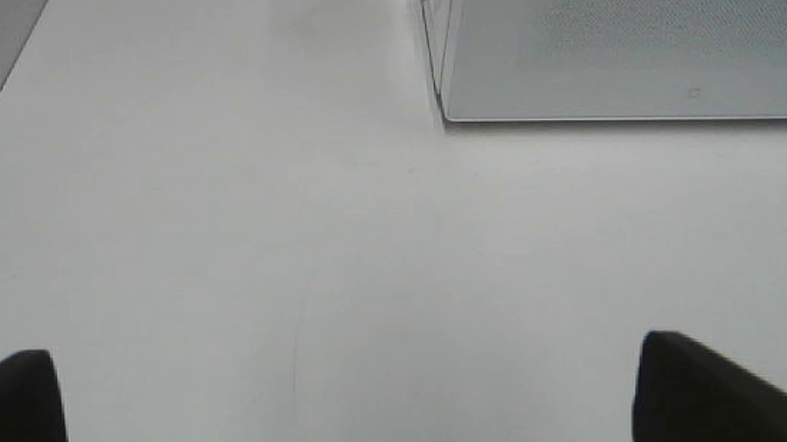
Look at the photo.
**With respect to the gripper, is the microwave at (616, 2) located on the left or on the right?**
Right

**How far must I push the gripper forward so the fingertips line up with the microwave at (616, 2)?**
0.369 m

